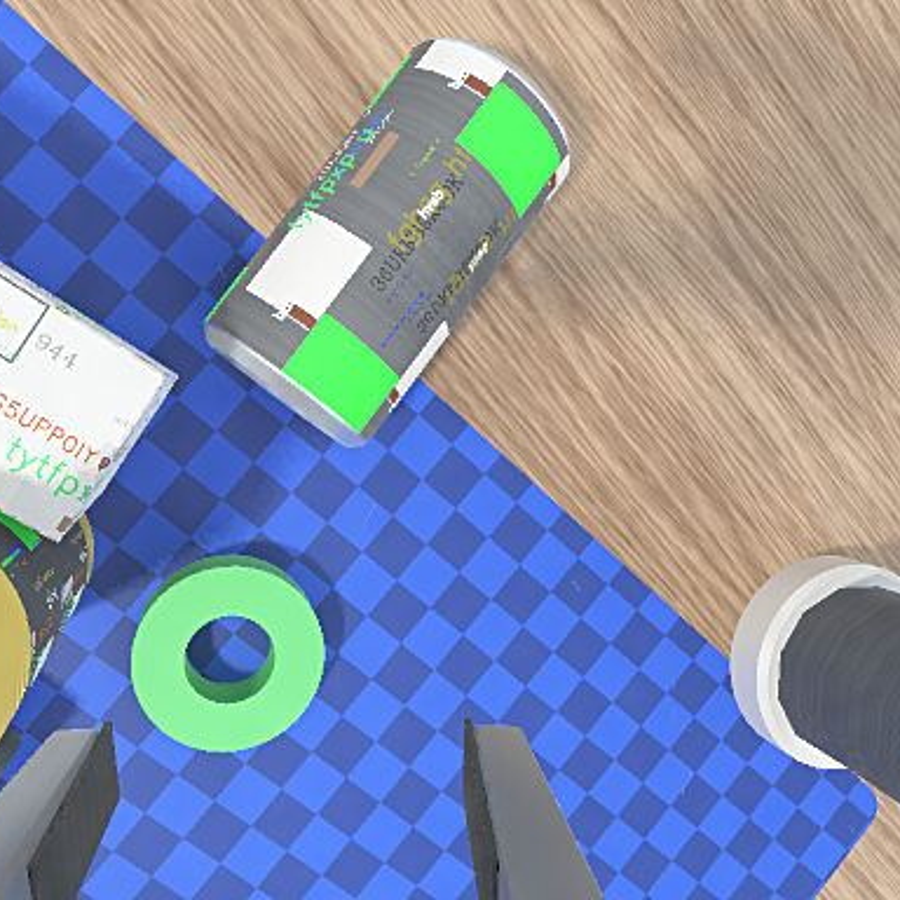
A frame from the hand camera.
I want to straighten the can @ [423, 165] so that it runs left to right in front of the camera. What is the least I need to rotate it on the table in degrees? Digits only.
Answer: 52
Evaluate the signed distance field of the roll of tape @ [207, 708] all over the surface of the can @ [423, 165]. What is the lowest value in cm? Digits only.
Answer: 5.2
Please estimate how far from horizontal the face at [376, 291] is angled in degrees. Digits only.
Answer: 3
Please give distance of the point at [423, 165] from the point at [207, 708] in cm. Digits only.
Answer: 19.6
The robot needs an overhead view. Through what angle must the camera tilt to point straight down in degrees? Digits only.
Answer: 18
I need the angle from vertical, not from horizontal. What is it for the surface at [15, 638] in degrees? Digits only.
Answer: 1
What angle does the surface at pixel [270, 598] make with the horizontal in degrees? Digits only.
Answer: 0
